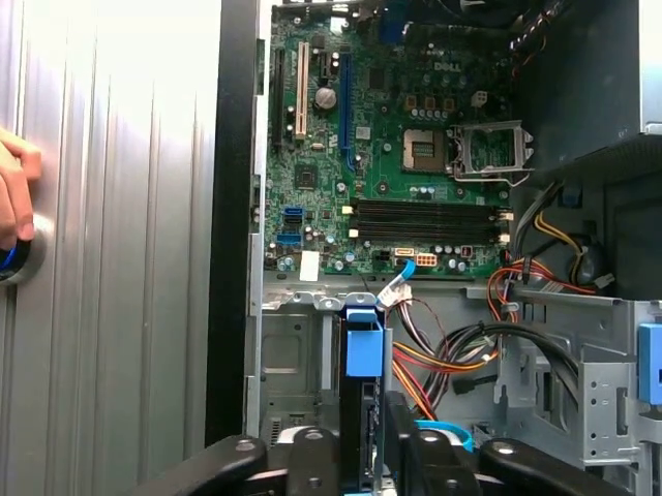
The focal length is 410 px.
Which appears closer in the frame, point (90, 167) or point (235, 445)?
point (235, 445)

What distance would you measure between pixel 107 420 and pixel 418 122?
39.7 centimetres

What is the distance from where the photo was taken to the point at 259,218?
22.1 centimetres

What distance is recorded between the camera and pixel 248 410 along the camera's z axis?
0.707 feet

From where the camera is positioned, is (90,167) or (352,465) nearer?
(352,465)

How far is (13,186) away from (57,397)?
0.615 ft

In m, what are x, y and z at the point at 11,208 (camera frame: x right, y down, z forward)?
(-0.255, -0.036, 0.323)

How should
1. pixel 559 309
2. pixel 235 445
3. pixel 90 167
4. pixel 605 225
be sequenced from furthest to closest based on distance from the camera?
pixel 605 225, pixel 90 167, pixel 559 309, pixel 235 445

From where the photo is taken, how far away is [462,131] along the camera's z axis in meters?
0.386

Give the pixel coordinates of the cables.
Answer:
(446, 363)

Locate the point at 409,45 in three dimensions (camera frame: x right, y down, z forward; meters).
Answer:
(0.074, -0.198, 0.388)

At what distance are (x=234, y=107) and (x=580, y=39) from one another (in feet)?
0.901

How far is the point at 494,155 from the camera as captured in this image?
0.385 m

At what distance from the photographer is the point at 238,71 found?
0.214m

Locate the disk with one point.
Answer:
(358,413)

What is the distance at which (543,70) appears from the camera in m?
0.355

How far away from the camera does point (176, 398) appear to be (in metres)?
0.374

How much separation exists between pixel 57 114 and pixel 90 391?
0.256 metres

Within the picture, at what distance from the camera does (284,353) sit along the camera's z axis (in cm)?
38.2
